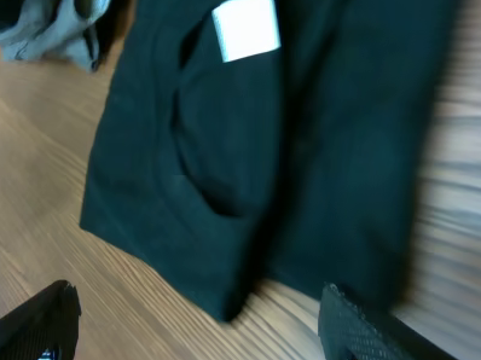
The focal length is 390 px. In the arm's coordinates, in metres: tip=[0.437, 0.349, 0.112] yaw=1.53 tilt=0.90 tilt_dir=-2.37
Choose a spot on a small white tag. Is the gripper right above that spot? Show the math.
Small white tag: at (243, 16)
Spot straight below the gripper: (362, 265)
Gap right in the picture ~ -0.037 m
Gap up in the picture ~ 0.115 m
Picture right, in the arm's axes = (cos(yaw), sin(yaw)) = (cos(1.53), sin(1.53)) = (0.041, 0.999)
Picture up, in the arm's axes = (-sin(yaw), cos(yaw)) = (-0.999, 0.041)
Move = gap right * picture right + gap up * picture up = -0.037 * (0.041, 0.999) + 0.115 * (-0.999, 0.041) = (-0.116, -0.032) m
Target = tip + move = (0.437, 0.349) + (-0.116, -0.032) = (0.321, 0.317) m
Length of the move = sqrt((-0.116)**2 + (-0.032)**2) = 0.120 m
Lined up (within 0.02 m)? 0.120 >= 0.02, so no
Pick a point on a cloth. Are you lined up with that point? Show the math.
Cloth: at (254, 158)
Spot straight below the gripper: (362, 265)
Gap right in the picture ~ -0.036 m
Gap up in the picture ~ 0.047 m
Picture right, in the arm's axes = (cos(yaw), sin(yaw)) = (cos(1.53), sin(1.53)) = (0.041, 0.999)
Picture up, in the arm's axes = (-sin(yaw), cos(yaw)) = (-0.999, 0.041)
Move = gap right * picture right + gap up * picture up = -0.036 * (0.041, 0.999) + 0.047 * (-0.999, 0.041) = (-0.048, -0.034) m
Target = tip + move = (0.437, 0.349) + (-0.048, -0.034) = (0.389, 0.315) m
Length of the move = sqrt((-0.048)**2 + (-0.034)**2) = 0.059 m
Lined up (within 0.02 m)? 0.059 >= 0.02, so no
